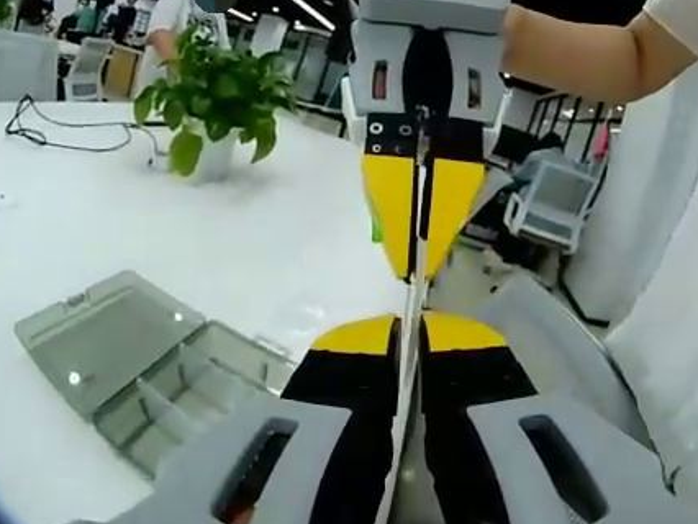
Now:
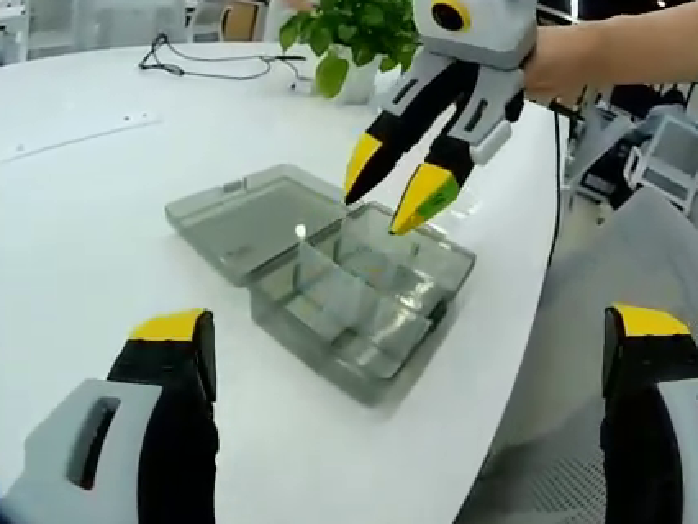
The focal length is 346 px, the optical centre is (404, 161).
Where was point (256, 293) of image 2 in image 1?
[101, 435]
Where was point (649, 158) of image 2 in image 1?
[530, 203]
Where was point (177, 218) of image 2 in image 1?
[27, 337]
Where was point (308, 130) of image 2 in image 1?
[160, 217]
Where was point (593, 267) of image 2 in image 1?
hidden
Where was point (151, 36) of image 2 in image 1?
[25, 91]
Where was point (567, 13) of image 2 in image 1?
hidden
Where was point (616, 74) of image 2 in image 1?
moved
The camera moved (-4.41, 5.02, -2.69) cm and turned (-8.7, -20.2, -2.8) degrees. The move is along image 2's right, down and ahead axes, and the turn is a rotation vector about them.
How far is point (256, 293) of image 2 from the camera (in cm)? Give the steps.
In image 1: (101, 435)
Lens distortion: too large to triangulate
Depth by eye ≈ 19.7 cm
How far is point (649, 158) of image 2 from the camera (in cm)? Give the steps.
In image 1: (530, 203)
Lens distortion: too large to triangulate
Depth by eye ≈ 181.7 cm
